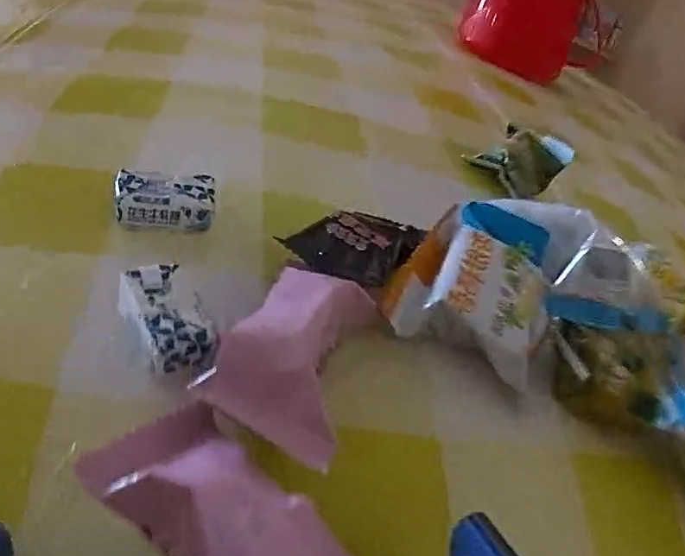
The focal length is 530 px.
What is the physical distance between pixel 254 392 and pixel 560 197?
0.951ft

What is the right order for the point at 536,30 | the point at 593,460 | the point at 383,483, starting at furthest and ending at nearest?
1. the point at 536,30
2. the point at 593,460
3. the point at 383,483

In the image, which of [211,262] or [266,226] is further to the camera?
[266,226]

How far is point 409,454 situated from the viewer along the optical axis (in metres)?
0.15

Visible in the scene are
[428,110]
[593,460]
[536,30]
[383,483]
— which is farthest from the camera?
[536,30]

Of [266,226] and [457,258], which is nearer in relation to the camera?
[457,258]

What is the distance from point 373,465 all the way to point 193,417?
54 millimetres

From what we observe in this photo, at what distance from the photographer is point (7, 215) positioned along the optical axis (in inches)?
6.71

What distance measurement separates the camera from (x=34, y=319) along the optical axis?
141mm

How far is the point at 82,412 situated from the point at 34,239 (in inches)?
3.01

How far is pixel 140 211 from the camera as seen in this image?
0.588ft

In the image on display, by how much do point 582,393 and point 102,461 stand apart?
165mm

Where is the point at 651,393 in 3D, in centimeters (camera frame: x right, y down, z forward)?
(12.0, 3.7, 17.6)

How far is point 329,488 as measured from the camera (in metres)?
0.13

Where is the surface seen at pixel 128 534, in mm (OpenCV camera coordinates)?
(-48, 59, 105)

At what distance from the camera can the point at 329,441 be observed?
0.12 metres

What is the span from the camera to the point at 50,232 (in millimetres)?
170

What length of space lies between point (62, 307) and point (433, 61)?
1.479 feet

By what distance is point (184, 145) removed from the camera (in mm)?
238

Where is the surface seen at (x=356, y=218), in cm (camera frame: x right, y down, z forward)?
(0.5, -2.2, 19.6)

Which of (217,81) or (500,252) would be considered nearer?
(500,252)

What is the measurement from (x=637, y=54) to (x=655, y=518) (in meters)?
1.41

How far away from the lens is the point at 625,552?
0.483 feet
